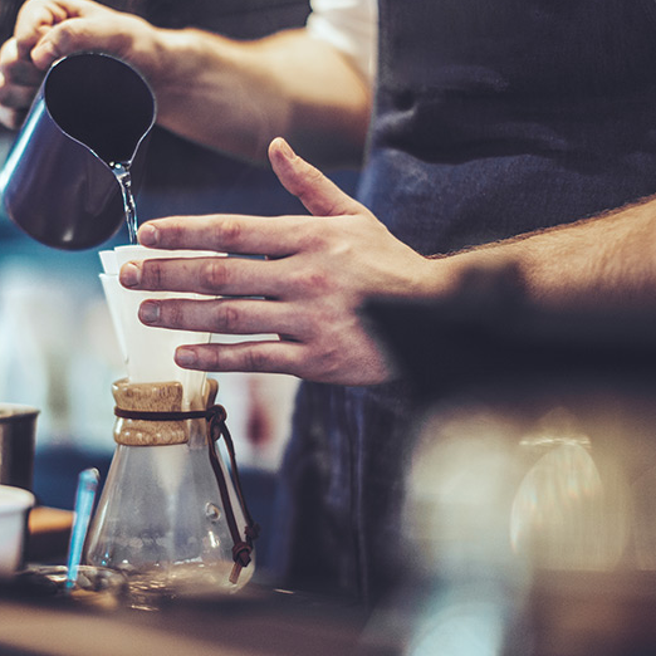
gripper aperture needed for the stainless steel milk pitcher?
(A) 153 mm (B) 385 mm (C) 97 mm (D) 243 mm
(C)
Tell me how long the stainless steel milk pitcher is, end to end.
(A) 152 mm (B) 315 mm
(A)
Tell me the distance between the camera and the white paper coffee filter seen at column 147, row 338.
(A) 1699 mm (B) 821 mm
(B)
